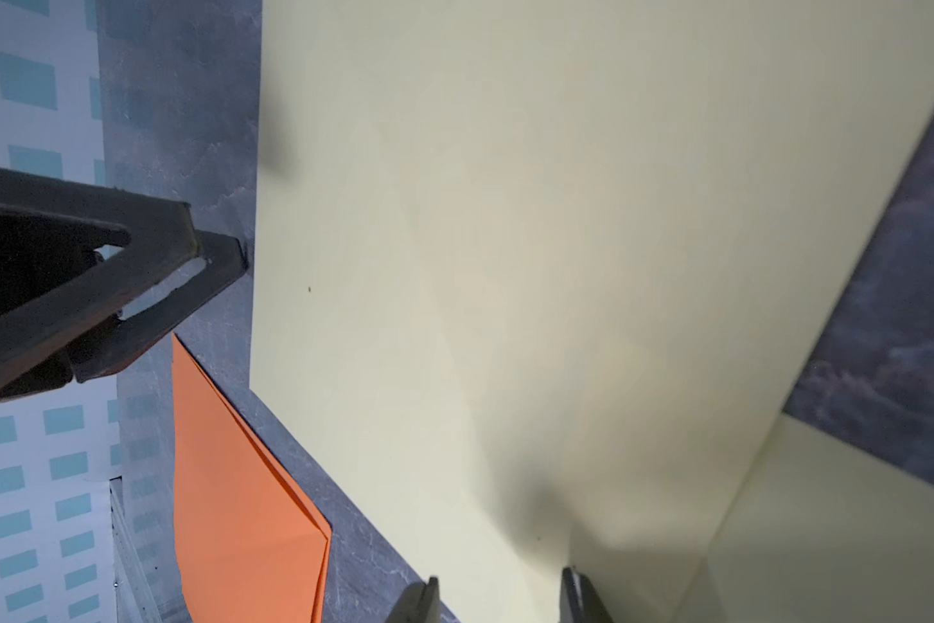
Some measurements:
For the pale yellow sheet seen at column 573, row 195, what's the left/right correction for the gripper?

1.5 cm to the right or so.

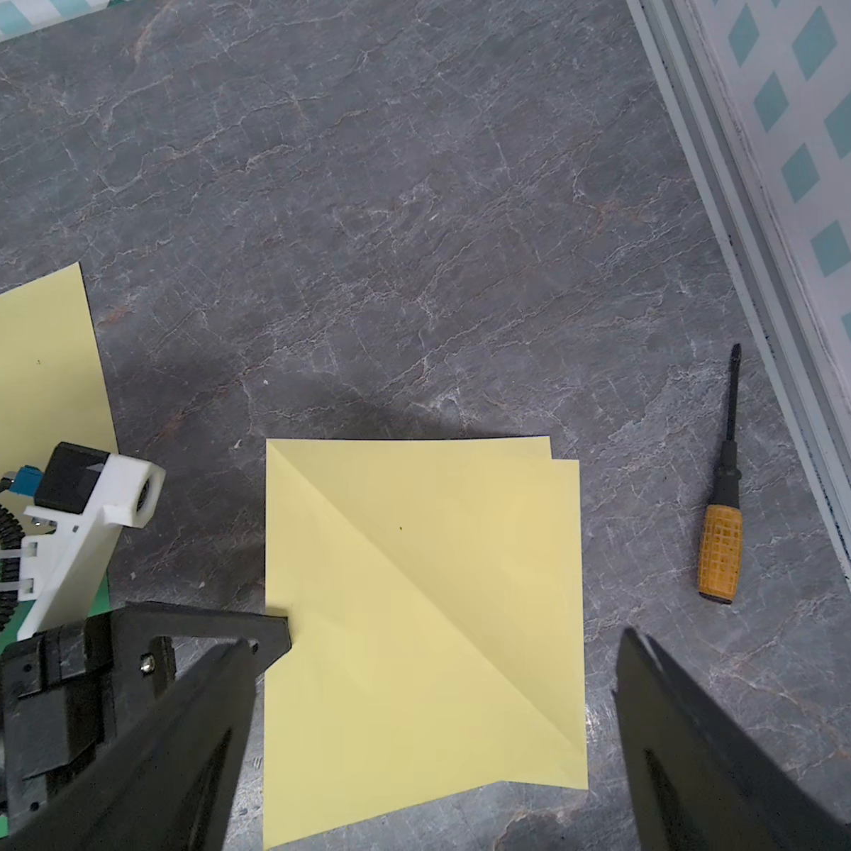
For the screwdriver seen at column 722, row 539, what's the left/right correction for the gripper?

18.6 cm to the right or so.

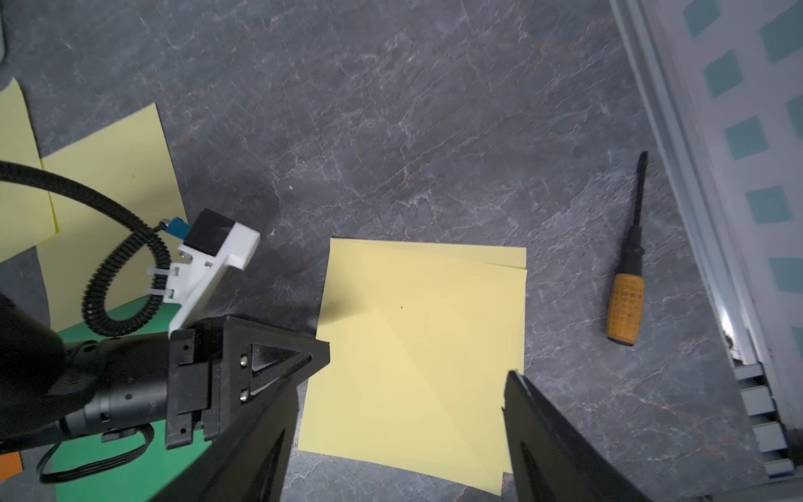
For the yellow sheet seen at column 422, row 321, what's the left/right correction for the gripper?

2.4 cm to the right or so.

